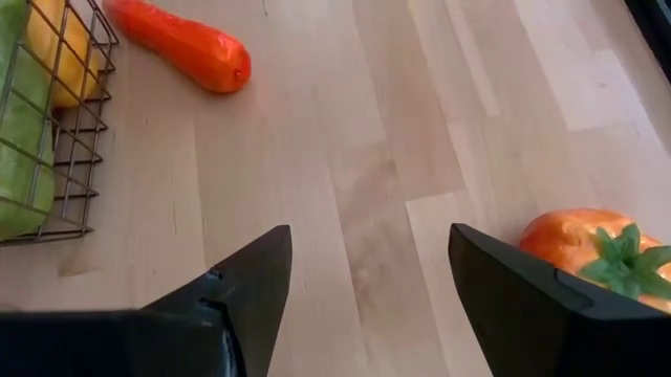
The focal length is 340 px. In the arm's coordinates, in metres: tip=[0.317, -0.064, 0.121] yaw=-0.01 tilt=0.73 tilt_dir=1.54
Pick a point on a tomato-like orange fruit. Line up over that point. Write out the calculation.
Tomato-like orange fruit: at (592, 246)
Going straight down, the gripper lands at: (346, 283)
Error right in the image: about 0.128 m
Error up in the image: about 0.014 m
Image right, in the arm's axes = (cos(yaw), sin(yaw)) = (cos(-0.01), sin(-0.01)) = (1.000, -0.010)
Image up, in the arm's axes = (-sin(yaw), cos(yaw)) = (0.010, 1.000)
Move = error right * image right + error up * image up = 0.128 * (1.000, -0.010) + 0.014 * (0.010, 1.000) = (0.128, 0.013) m
Target = tip + move = (0.317, -0.064) + (0.128, 0.013) = (0.445, -0.051) m
Length of the move = sqrt(0.128^2 + 0.013^2) = 0.129 m
Lined up before moving (within 0.02 m)? 0.129 >= 0.02, so no
